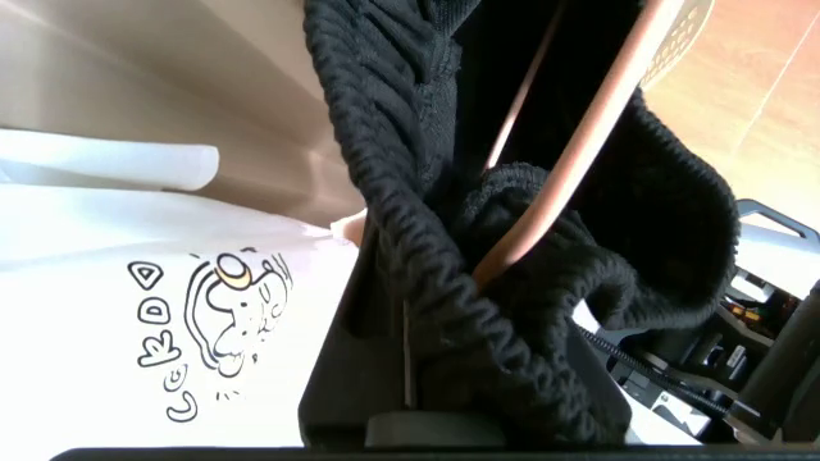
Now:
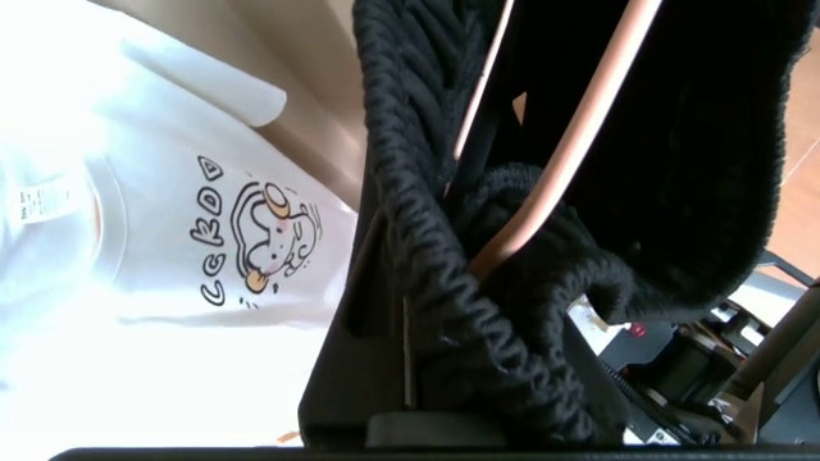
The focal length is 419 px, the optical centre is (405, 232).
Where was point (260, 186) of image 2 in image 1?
[211, 264]
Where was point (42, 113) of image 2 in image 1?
out of view
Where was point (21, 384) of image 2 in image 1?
out of view
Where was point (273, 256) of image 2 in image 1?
[243, 333]
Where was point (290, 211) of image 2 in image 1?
[251, 277]
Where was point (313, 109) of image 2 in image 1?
[256, 140]
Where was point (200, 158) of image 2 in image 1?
[131, 265]
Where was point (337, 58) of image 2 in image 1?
[270, 86]
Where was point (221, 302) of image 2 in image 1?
[193, 415]
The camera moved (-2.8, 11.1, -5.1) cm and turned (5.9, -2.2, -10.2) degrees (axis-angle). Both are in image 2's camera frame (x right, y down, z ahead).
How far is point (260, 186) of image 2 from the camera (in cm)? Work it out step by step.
In image 1: (211, 264)
Lens distortion: small
Without the rotation = (211, 264) rotated by (-5.9, 2.2, 10.2) degrees = (222, 273)
Parallax in y = 273 - 186 = 87 px
Pixels from centre = 273 - 232 = 41 px
Depth = (focal length * move down - pixels from centre * move ahead) / parallax = (419 * 11.1 - 41 * (-5.1)) / 87 = (4650.9 - (-209.1)) / 87 = 4860 / 87 = 55.9 cm
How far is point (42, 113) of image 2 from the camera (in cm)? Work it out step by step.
In image 1: out of view, so can't triangulate
Depth: about 32.3 cm
